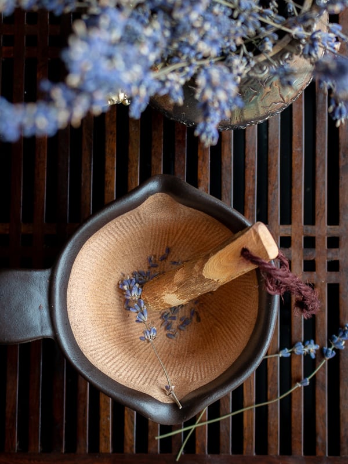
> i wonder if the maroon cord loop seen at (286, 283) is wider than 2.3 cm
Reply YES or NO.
NO
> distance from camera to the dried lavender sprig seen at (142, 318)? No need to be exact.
37 cm, roughly.
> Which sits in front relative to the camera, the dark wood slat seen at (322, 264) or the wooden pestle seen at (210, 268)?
Going with the wooden pestle.
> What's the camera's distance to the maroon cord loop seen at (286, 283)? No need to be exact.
The maroon cord loop seen at (286, 283) sits about 31 cm away.
